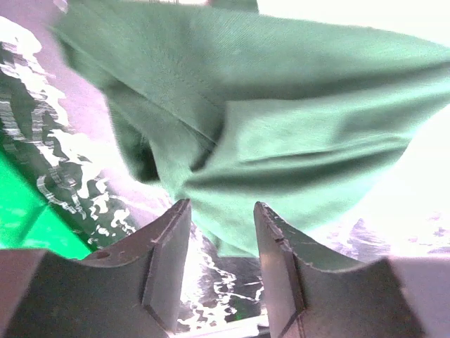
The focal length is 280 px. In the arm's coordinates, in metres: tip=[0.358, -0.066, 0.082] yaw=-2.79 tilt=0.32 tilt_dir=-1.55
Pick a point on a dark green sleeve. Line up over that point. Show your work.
Dark green sleeve: pixel (288, 114)
Going straight down, the gripper lands at: (216, 165)
Gap right in the picture ~ 0.042 m
Gap up in the picture ~ 0.039 m
Picture right, in the arm's axes = (cos(yaw), sin(yaw)) = (cos(-2.79), sin(-2.79)) = (-0.939, -0.344)
Picture up, in the arm's axes = (-sin(yaw), cos(yaw)) = (0.344, -0.939)
Move = gap right * picture right + gap up * picture up = 0.042 * (-0.939, -0.344) + 0.039 * (0.344, -0.939) = (-0.026, -0.051) m
New position = tip + move = (0.358, -0.066) + (-0.026, -0.051) = (0.332, -0.117) m
Length of the move = sqrt((-0.026)**2 + (-0.051)**2) = 0.057 m
Lined up to begin with (within 0.02 m)? 0.057 >= 0.02, so no
